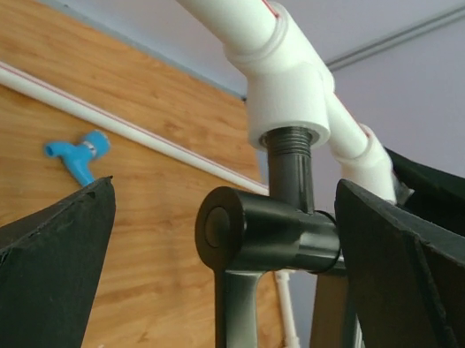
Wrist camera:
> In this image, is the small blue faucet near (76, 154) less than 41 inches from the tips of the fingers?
Yes
